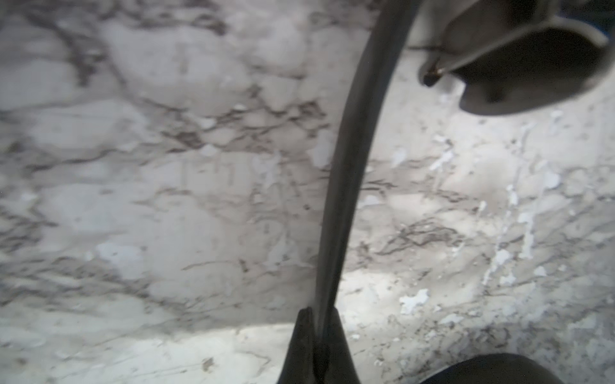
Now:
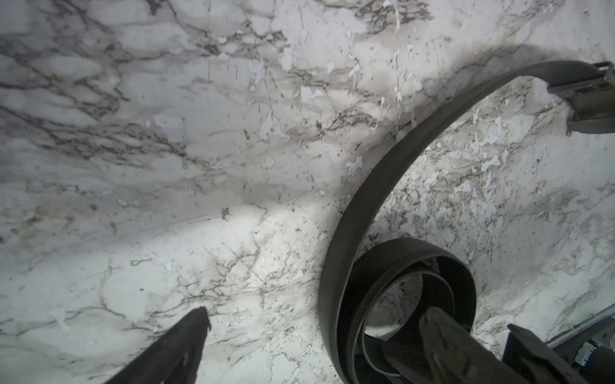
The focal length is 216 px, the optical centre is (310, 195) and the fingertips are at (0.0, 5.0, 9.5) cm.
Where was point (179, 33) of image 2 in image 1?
[131, 117]
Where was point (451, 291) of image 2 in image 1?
out of view
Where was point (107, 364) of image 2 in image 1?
out of view
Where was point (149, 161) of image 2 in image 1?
[95, 305]
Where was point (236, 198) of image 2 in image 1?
[225, 346]
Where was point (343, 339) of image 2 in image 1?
out of view
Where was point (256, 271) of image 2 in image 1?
out of view
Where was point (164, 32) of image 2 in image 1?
[106, 116]
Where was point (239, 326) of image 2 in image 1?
out of view
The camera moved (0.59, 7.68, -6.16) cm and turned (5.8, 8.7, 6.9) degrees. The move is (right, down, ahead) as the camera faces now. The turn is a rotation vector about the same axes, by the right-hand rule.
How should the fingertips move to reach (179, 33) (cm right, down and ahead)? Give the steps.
Match in image 1: (131, 117)
Lens distortion: small
Corrected for the turn = (131, 117) rotated by (-5.8, -8.7, -6.9) degrees = (65, 157)
Disparity in y = 157 − 33 = 124 px
Pixels from centre = 157 − 195 = -38 px
Depth = (focal length × move down − pixels from centre × move ahead) ÷ disparity = (216 × 7.68 − (-38) × (-6.16)) ÷ 124 = (1658.88 − 234.08) ÷ 124 = 1424.8 ÷ 124 = 11.5 cm
Right of the camera ≈ -7.0 cm
Down from the camera ≈ -8.1 cm
Offset = (right, down, depth) − fingertips = (-7.0, -8.1, 11.5) − (0.0, 5.0, 9.5) = (-7.0, -13.1, 2.0) cm
Between the fingers? no
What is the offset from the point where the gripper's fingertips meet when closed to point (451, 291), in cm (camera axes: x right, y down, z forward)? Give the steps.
Match in image 1: out of view, so can't triangulate
Depth ≈ 18.9 cm
Right of the camera ≈ 12.4 cm
Down from the camera ≈ 7.9 cm
Offset = (right, down, depth) − fingertips = (12.4, 7.9, 18.9) − (0.0, 5.0, 9.5) = (12.4, 2.9, 9.4) cm
Between the fingers? no
